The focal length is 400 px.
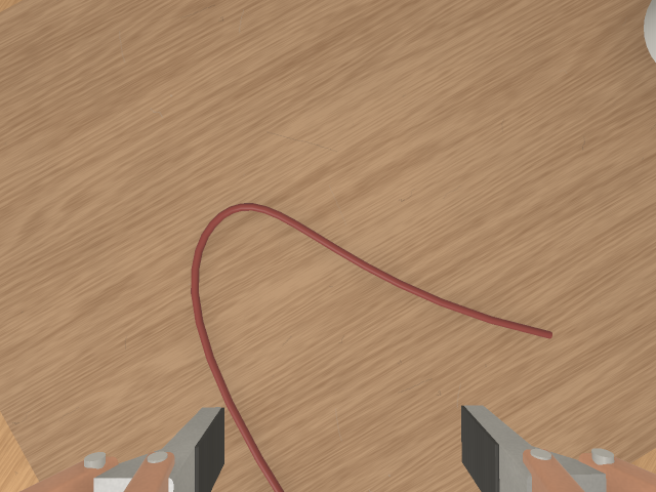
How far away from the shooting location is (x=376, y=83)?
248 millimetres

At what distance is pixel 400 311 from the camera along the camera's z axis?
0.797ft

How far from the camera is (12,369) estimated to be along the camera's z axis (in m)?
0.237

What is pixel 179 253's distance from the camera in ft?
0.793

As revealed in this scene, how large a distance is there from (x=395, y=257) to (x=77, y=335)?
19.6 centimetres

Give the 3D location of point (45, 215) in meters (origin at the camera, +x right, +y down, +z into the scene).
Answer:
(-0.170, -0.018, 0.241)

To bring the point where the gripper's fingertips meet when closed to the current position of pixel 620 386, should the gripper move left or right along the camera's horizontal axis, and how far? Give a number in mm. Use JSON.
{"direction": "right", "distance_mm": 174}

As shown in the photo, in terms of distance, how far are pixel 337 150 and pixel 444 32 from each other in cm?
10.0

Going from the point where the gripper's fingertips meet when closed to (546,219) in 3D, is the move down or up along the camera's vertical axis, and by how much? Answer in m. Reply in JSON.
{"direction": "up", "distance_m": 0.080}

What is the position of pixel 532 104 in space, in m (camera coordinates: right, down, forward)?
(0.128, -0.089, 0.250)

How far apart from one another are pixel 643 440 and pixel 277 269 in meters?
0.246

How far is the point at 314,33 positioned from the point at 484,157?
0.429 ft

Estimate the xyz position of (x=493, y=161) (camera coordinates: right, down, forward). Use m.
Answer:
(0.103, -0.052, 0.248)

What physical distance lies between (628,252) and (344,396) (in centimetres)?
19.6

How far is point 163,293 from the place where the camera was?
240 millimetres

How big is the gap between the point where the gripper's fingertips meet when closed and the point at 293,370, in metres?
0.108

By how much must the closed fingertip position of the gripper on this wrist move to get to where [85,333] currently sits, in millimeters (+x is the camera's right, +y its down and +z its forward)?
(-150, -12, 103)

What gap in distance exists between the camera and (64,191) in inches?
9.51

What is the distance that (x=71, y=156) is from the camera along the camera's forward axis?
0.795 feet

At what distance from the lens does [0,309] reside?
0.238 m

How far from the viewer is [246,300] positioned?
0.241 m

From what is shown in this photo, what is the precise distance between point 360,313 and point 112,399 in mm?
156
